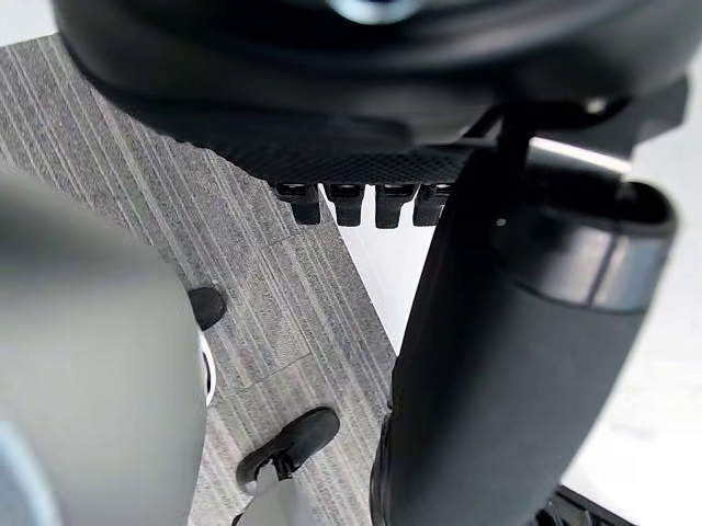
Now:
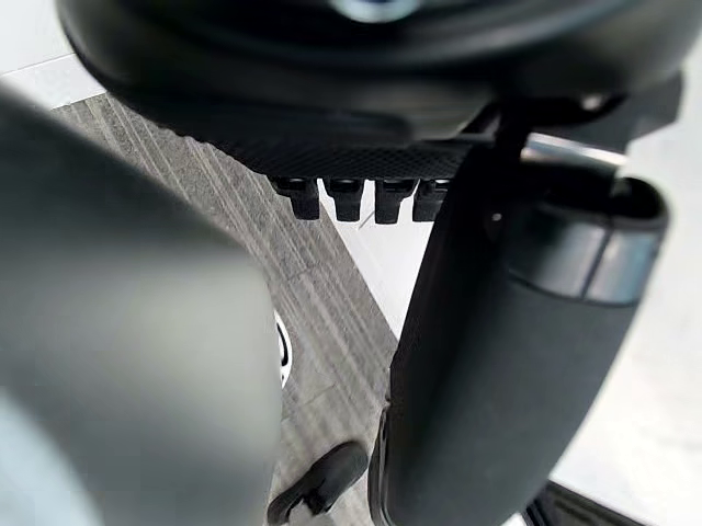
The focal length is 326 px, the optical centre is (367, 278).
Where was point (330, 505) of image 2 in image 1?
[298, 466]
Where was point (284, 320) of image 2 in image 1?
[263, 285]
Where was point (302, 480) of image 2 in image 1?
[272, 441]
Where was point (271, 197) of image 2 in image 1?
hidden
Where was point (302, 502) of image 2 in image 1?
[271, 462]
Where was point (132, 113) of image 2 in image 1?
hidden
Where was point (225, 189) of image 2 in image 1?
hidden
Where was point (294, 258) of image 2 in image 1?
[277, 223]
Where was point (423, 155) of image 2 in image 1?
on the gripper
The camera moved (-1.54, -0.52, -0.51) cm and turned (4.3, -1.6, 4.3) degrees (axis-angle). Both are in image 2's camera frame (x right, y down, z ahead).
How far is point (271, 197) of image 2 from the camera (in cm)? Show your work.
Match in image 1: hidden, so can't triangulate
Estimated depth ≈ 61.9 cm
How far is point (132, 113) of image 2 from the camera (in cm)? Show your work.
Match in image 1: hidden, so can't triangulate
Estimated depth ≈ 56.8 cm
